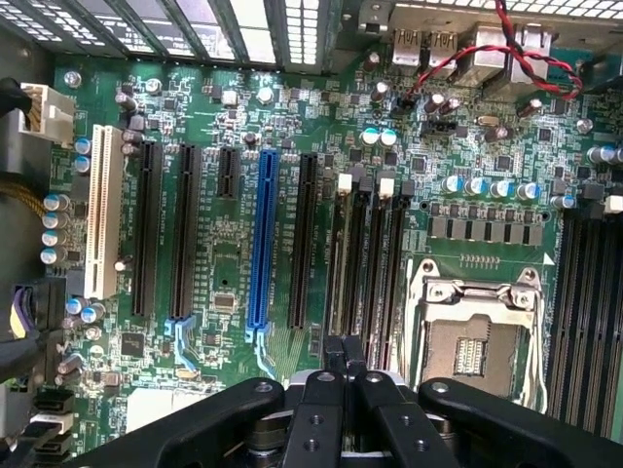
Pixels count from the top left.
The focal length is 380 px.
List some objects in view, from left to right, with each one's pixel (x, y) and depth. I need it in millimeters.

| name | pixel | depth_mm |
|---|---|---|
| white expansion slot | [107, 159] | 184 |
| black memory slot | [146, 231] | 194 |
| black memory slot | [189, 177] | 189 |
| blue expansion slot | [269, 160] | 194 |
| black memory slot | [303, 246] | 195 |
| black memory slot | [342, 203] | 194 |
| black memory slot | [355, 245] | 200 |
| black memory slot | [374, 277] | 200 |
| black memory slot | [401, 203] | 192 |
| green motherboard | [484, 178] | 203 |

